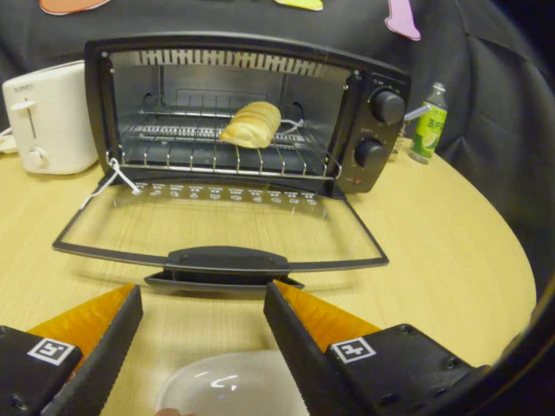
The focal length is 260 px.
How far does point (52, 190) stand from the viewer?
0.743 ft

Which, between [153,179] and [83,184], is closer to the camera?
[153,179]

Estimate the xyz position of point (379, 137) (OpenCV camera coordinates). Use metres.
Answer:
(0.117, -0.084, 0.259)

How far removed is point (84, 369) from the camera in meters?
0.051

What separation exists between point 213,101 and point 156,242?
30.9cm

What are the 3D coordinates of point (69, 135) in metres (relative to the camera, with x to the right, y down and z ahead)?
(-0.233, -0.097, 0.211)

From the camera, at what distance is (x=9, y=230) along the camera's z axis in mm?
155

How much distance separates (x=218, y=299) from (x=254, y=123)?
7.02 inches

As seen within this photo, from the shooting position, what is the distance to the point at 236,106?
408 millimetres

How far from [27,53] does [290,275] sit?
0.826 meters

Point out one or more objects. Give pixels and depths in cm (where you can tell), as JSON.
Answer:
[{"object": "black toaster oven", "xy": [244, 112], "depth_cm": 24.4}, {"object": "wire rack", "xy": [214, 152]}, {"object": "green bottle", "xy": [428, 124]}, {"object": "white plate", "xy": [237, 398]}, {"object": "white pop-up toaster", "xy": [49, 117], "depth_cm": 18.2}]

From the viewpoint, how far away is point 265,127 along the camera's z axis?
23.4cm

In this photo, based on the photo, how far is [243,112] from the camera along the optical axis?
0.242 meters

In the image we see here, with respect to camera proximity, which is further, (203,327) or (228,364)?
(203,327)

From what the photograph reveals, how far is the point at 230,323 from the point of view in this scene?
167mm

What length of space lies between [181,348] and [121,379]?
0.050m

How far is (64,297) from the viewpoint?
13.4 cm

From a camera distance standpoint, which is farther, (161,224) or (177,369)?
(161,224)
